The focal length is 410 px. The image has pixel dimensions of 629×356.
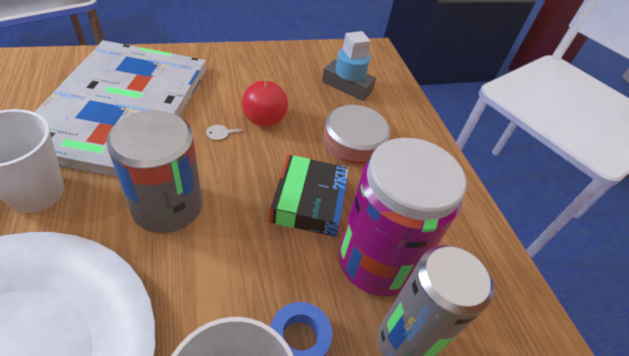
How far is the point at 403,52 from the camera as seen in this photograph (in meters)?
2.00

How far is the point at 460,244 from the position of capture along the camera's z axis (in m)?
0.47

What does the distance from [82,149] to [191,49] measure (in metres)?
0.26

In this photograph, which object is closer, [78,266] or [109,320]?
[109,320]

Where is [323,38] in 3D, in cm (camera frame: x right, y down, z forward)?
(4.9, -73.9, 218.1)

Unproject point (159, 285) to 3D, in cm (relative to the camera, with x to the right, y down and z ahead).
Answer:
(-14.9, 10.2, 39.4)

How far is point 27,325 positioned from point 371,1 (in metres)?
2.56

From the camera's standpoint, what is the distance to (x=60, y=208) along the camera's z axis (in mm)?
437

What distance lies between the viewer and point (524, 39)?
6.776 feet

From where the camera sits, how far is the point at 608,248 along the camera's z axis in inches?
58.08

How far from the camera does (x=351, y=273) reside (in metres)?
0.40

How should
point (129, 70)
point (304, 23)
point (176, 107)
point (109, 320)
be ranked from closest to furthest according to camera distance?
1. point (109, 320)
2. point (176, 107)
3. point (129, 70)
4. point (304, 23)

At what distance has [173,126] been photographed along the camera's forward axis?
1.251 feet

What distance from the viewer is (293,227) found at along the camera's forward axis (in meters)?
0.45

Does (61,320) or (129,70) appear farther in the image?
(129,70)

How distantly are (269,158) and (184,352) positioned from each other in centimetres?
28.5

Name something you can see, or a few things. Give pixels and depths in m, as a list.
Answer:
- block (347, 86): 0.616 m
- can (435, 303): 0.275 m
- cylinder (351, 67): 0.585 m

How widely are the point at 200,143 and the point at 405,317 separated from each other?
334 mm
